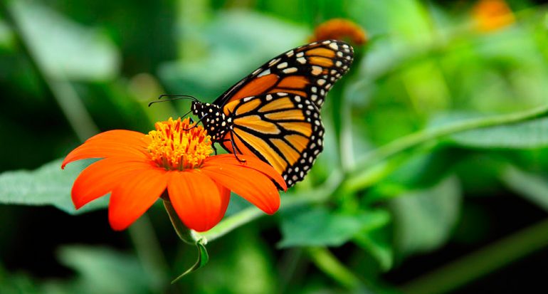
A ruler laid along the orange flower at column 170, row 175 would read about 0.07 m.
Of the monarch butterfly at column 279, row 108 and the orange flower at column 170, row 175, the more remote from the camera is the monarch butterfly.
